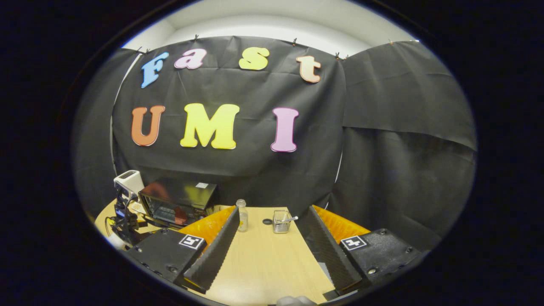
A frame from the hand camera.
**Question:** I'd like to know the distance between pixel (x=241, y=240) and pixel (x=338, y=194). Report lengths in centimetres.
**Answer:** around 68.3 cm

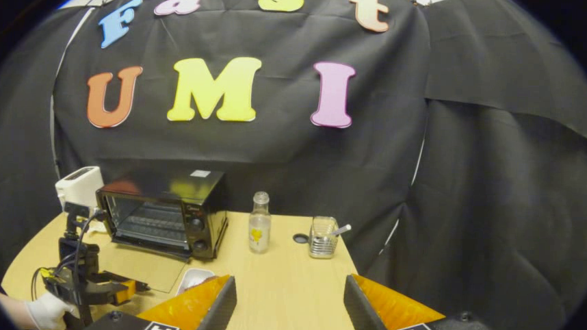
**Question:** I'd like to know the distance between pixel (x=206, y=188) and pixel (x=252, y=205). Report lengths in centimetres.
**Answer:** around 34.7 cm

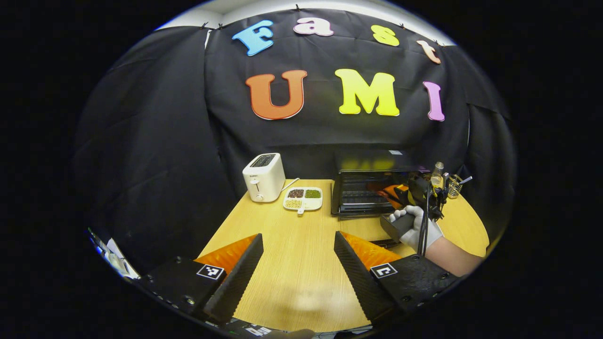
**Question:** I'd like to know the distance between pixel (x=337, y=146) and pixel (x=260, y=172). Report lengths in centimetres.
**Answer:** around 40.4 cm

